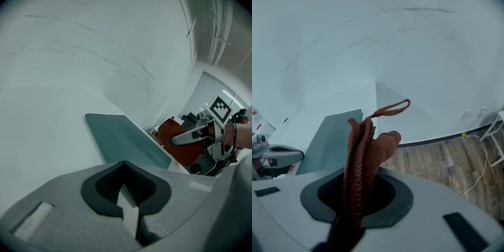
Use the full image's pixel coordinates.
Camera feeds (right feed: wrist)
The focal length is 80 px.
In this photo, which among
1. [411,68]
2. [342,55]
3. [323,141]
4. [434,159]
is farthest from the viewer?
[434,159]

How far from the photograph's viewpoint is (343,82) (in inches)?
16.52

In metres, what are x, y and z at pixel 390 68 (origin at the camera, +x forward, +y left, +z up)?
(0.383, -0.070, 0.290)

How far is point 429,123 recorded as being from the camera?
669mm

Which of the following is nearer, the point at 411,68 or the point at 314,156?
the point at 314,156

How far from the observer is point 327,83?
41.1 centimetres

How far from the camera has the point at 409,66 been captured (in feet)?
1.231

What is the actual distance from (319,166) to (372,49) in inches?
19.22

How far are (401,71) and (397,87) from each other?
3.62 inches

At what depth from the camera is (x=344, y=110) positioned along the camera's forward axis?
0.286m

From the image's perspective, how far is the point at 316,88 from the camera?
0.422 m

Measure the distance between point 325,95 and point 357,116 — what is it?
400 millimetres

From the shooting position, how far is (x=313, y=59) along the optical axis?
295 mm

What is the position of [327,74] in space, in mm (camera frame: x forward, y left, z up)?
(373, 272, 290)

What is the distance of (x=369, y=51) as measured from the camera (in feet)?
1.045

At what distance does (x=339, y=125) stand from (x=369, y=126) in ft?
0.502

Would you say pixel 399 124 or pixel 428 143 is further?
pixel 428 143
